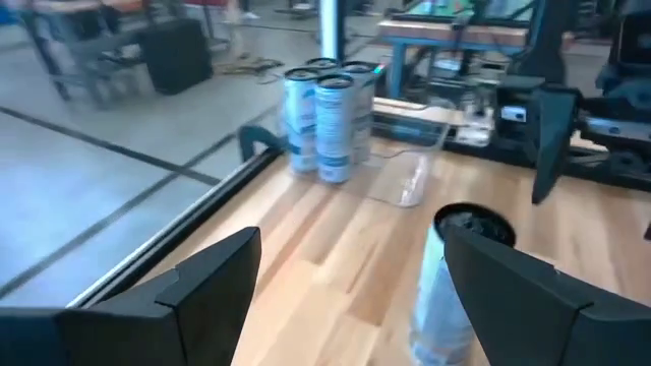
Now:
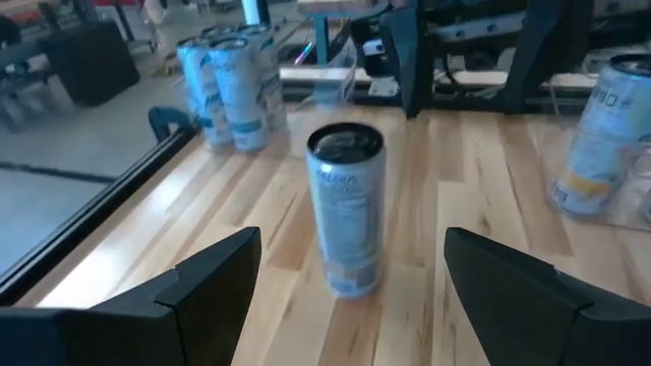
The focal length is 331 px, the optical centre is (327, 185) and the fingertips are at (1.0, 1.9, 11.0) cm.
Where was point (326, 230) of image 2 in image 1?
[429, 306]
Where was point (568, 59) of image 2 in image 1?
out of view
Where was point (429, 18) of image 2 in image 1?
[583, 105]
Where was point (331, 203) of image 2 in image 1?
[448, 288]
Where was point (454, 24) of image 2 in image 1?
[609, 118]
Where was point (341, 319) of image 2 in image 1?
out of view
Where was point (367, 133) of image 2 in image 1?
[497, 223]
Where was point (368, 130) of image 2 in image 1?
[499, 220]
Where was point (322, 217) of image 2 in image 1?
[430, 294]
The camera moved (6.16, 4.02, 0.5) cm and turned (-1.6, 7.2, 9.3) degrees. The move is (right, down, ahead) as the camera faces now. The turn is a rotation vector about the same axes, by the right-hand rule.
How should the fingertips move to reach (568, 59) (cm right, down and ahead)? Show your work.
In image 1: out of view, so can't triangulate
Depth by eye ≈ 18.9 cm
Right of the camera ≈ 13.9 cm
Down from the camera ≈ -7.3 cm
From the fingertips = (right, down, depth) - fingertips = (13.9, -7.3, 18.9) - (1.0, 1.9, 11.0) = (12.9, -9.2, 7.9) cm
Between the fingers? no
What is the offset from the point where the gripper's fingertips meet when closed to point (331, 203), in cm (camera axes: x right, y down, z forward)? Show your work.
In image 1: (448, 288)
Lens distortion: small
Without the rotation = (448, 288) rotated by (1.6, -7.2, -9.3) degrees = (416, 258)
Shift in x = 416 - 331 = 85 px
Pixels from centre = 416 - 327 = 89 px
Depth = (focal length × move right - pixels from centre × move ahead) / shift = (331 × 6.16 - 89 × 0.5) / 85 = (2038.96 - 44.5) / 85 = 1994.46 / 85 = 23.5 cm
Right of the camera = (x - centre x) × depth / focal length = (331 - 327) × 23.5 / 331 = 0.3 cm
Down from the camera = (y - centre y) × depth / focal length = (203 - 185) × 23.5 / 331 = 1.3 cm
From the fingertips = (right, down, depth) - fingertips = (0.3, 1.3, 23.5) - (1.0, 1.9, 11.0) = (-0.7, -0.6, 12.5) cm
Between the fingers? no
